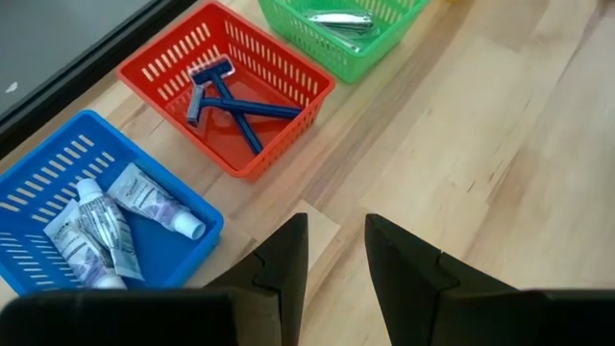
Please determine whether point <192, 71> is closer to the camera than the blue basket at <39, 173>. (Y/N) N.
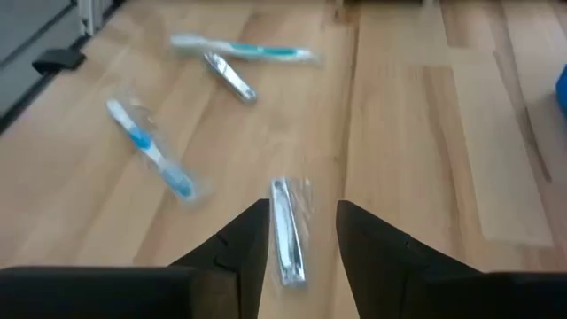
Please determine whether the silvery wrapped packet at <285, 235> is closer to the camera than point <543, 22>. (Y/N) Y.
